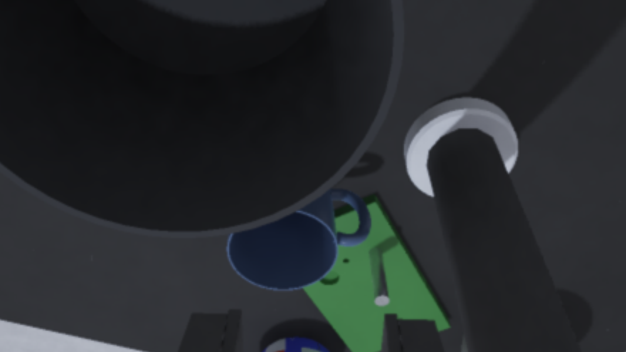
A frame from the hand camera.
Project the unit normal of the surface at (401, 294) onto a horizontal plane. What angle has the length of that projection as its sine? Approx. 0 deg
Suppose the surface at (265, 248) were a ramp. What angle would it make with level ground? Approx. 87 deg
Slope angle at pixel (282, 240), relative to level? Approx. 86 deg
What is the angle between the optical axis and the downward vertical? Approx. 37 deg
